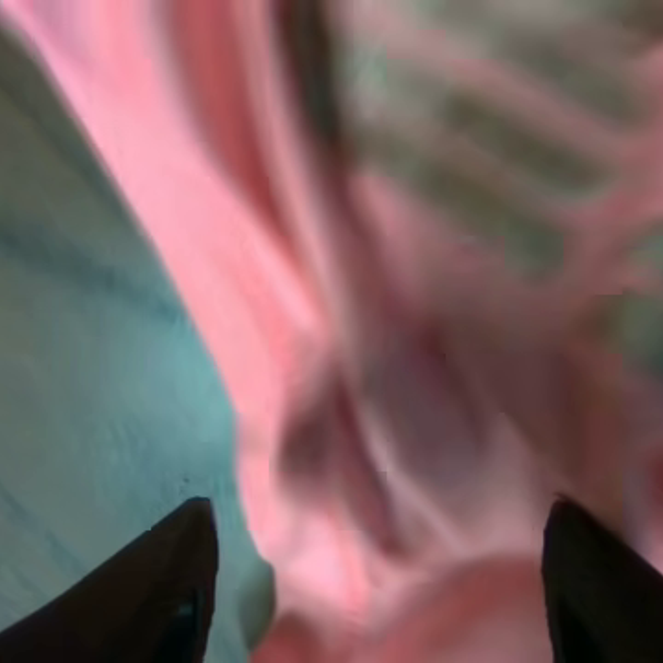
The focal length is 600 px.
The side-to-side move that centers the gripper on the pink cloth at column 437, row 402 is 1.0cm right.
Per the wrist feed, pointing the jaws at the pink cloth at column 437, row 402 needs a move up.
In the photo, the pink T-shirt at column 560, row 238 is found to the right of the gripper.
Projected onto the approach axis, the distance from the fingertips to the pink cloth at column 437, row 402 comes to 2.4cm.
